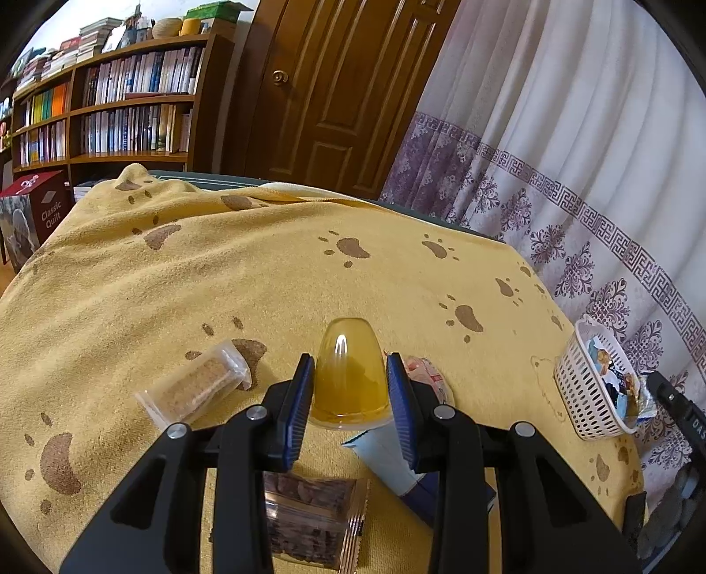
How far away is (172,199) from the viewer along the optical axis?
24.8cm

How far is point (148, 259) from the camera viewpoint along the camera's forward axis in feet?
0.650

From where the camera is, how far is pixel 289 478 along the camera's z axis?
0.118 m

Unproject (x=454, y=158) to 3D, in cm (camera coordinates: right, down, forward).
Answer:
(36.5, -46.5, 82.4)

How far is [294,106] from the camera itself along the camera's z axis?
0.976m

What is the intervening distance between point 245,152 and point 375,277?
1141 millimetres

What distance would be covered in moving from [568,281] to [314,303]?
0.553 meters

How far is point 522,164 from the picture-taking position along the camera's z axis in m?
0.554

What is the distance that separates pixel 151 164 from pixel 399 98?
44.87 inches

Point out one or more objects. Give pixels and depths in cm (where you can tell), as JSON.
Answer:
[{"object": "yellow blanket", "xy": [221, 274], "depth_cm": 22.6}, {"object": "dark snack pack", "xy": [309, 526]}]

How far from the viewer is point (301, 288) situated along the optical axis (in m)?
0.252

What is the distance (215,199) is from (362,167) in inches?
41.91

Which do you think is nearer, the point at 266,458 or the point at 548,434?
the point at 266,458

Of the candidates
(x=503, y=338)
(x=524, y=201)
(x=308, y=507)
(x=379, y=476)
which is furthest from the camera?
(x=524, y=201)

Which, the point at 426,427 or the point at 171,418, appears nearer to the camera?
the point at 426,427

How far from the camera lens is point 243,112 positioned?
95.7 centimetres

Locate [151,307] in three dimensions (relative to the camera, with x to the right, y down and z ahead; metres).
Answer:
(-0.156, 0.013, 0.171)

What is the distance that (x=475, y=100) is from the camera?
689mm
